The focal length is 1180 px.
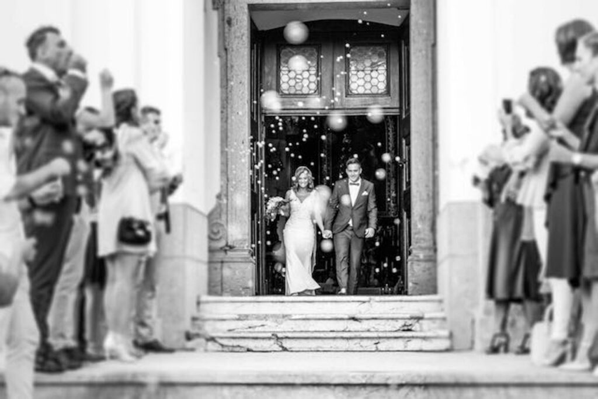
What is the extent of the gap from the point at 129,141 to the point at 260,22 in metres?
4.82

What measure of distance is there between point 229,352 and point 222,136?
7.62 feet

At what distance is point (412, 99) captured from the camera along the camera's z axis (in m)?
8.70

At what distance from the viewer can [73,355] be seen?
5.31m

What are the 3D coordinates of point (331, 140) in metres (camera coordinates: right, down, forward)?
(0.39, -0.70, 14.04)

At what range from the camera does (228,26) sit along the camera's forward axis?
29.8 ft

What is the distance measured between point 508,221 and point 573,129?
1.77 ft

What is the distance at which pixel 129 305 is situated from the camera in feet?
18.7

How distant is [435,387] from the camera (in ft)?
17.9

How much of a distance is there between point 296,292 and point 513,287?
5030 millimetres

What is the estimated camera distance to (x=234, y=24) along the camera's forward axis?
909 centimetres

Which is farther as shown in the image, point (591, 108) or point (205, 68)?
point (205, 68)

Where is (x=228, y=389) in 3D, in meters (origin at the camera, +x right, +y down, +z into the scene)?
(-0.34, 0.91, 5.61)

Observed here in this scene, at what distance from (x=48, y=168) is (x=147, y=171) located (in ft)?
3.81

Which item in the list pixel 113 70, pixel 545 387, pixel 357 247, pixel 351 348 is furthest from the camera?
pixel 357 247

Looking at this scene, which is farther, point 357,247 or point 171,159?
point 357,247

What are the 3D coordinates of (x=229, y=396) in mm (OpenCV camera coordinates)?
(-330, 938, 5602)

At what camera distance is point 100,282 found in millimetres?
5535

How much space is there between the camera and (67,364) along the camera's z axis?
17.3ft

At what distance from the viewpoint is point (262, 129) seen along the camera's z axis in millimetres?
10180

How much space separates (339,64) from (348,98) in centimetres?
32

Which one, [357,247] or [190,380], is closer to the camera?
[190,380]

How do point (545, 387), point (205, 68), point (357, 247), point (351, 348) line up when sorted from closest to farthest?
point (545, 387) → point (351, 348) → point (205, 68) → point (357, 247)
